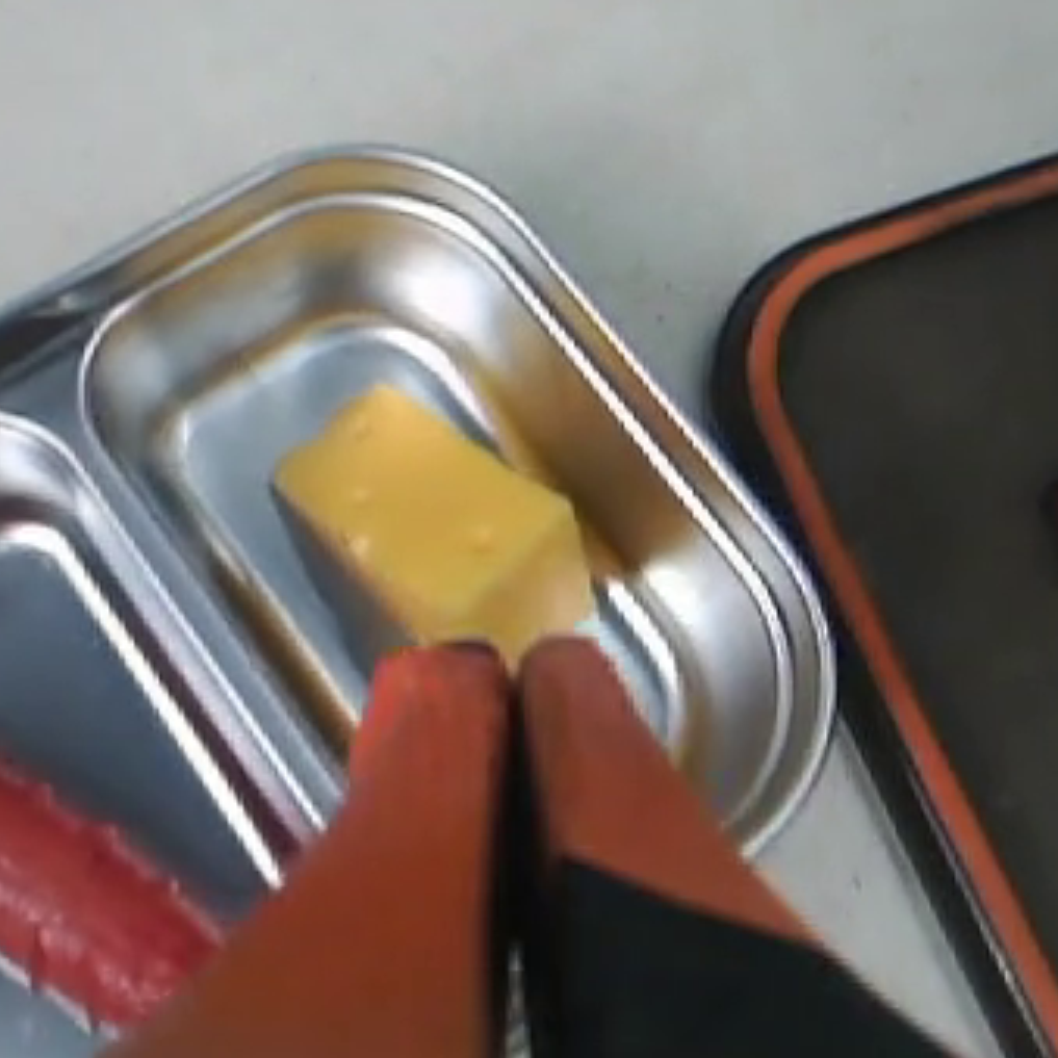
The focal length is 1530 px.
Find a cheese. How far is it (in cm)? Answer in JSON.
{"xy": [469, 547], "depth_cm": 27.3}
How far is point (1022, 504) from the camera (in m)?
0.328
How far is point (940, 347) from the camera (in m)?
0.339
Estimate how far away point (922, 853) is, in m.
0.300
